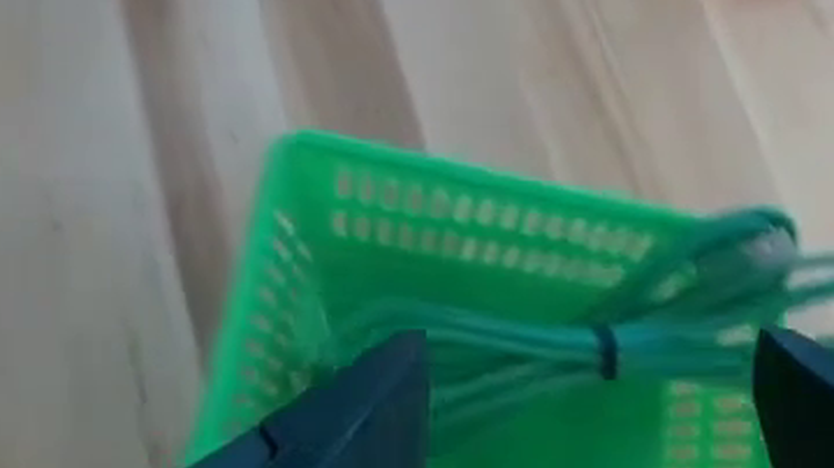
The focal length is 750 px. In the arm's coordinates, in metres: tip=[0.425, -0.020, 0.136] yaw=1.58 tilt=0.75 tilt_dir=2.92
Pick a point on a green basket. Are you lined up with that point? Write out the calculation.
Green basket: at (471, 415)
Spot straight below the gripper: (489, 431)
Gap right in the image ≈ -0.005 m
Gap up in the image ≈ 0.003 m
Image right, in the arm's axes = (cos(yaw), sin(yaw)) = (cos(1.58), sin(1.58)) = (-0.009, 1.000)
Image up, in the arm's axes = (-sin(yaw), cos(yaw)) = (-1.000, -0.009)
Move = gap right * image right + gap up * image up = -0.005 * (-0.009, 1.000) + 0.003 * (-1.000, -0.009) = (-0.003, -0.005) m
New position = tip + move = (0.425, -0.020) + (-0.003, -0.005) = (0.422, -0.025) m
Length of the move = sqrt((-0.003)^2 + (-0.005)^2) = 0.006 m
Lined up (within 0.02 m)? 0.006 < 0.02, so yes
